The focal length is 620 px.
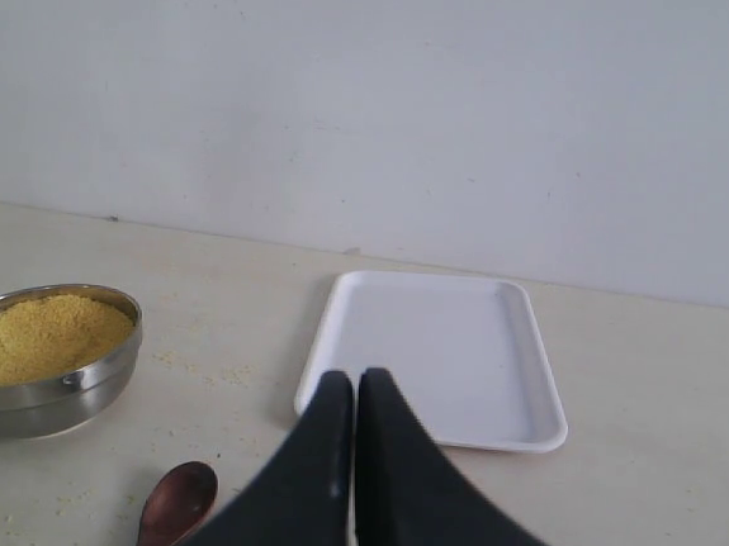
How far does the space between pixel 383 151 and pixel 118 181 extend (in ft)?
1.146

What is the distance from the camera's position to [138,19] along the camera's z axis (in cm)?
67.5

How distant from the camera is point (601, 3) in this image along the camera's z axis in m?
0.550

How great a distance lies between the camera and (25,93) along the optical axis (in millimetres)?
760

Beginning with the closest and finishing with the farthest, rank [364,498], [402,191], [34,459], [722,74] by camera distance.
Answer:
[364,498], [34,459], [722,74], [402,191]

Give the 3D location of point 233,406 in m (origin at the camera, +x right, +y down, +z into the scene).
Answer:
(-0.099, 0.101, 0.479)

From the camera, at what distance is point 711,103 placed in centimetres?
56.5

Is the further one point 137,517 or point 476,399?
point 476,399

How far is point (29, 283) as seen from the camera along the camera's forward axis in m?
0.648

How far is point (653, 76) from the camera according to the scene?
0.567m

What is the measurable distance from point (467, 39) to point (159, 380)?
1.367 feet

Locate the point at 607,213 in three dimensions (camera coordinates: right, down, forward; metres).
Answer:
(0.247, -0.061, 0.636)

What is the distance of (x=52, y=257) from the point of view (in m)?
0.707

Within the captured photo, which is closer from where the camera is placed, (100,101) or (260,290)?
(260,290)

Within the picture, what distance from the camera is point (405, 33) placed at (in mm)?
608

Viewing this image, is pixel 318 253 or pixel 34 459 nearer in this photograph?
pixel 34 459

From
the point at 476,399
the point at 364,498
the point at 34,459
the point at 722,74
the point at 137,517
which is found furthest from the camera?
the point at 722,74

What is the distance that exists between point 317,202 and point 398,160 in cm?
11.1

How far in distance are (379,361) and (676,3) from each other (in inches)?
15.76

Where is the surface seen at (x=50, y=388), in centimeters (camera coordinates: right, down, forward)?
(-19.7, 7.2, 39.6)

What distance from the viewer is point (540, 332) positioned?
59.0cm

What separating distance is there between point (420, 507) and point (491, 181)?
1.986ft

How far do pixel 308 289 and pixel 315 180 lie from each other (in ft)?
0.443
